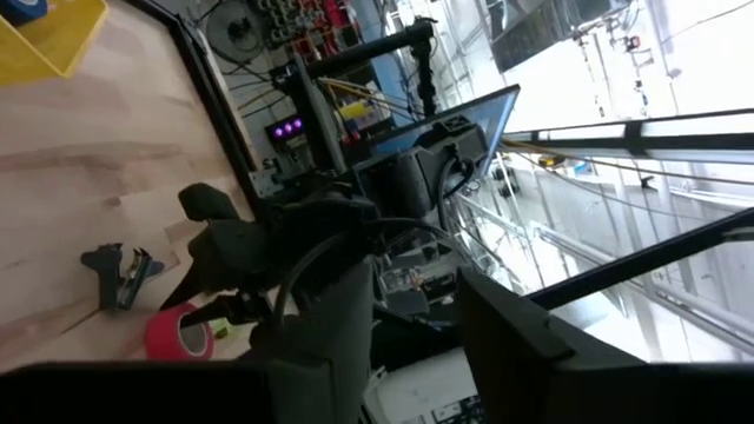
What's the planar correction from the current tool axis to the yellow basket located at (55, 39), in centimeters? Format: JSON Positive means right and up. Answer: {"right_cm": -27.9, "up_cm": 8.6}
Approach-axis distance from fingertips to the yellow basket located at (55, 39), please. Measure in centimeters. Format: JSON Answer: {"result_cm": 24.6}
